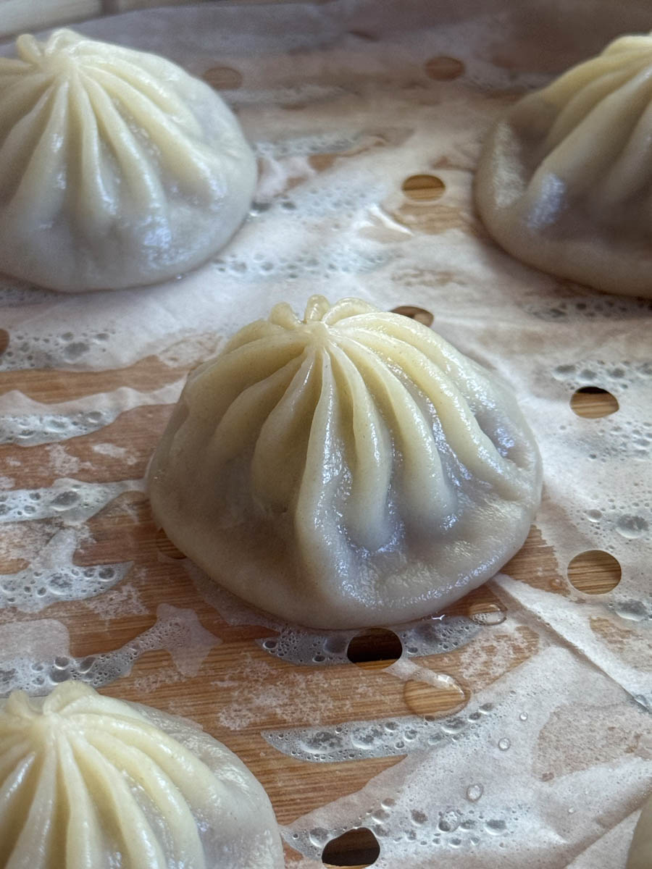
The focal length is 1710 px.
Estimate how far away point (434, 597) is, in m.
0.23
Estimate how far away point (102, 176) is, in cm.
26.0
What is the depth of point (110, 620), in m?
0.23
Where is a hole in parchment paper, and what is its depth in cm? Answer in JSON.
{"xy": [434, 696], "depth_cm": 22.1}
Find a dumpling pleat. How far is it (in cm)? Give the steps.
Position in the image: (322, 479)
Endpoints: (314, 604), (327, 353)
Apparent span = √((327 - 314)² + (604 - 353)²) = 251 px
Real span ≈ 3.2 cm
Distance from the camera = focal length · real span / apparent span = 1710 · 3.2 / 251 = 21.8 cm
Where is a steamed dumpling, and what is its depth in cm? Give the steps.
Position in the image: (344, 466)
Endpoints: (156, 452), (539, 484)
Apparent span = √((539 - 156)² + (484 - 452)²) = 384 px
Real span ≈ 5.1 cm
Distance from the camera = focal length · real span / apparent span = 1710 · 5.1 / 384 = 22.7 cm
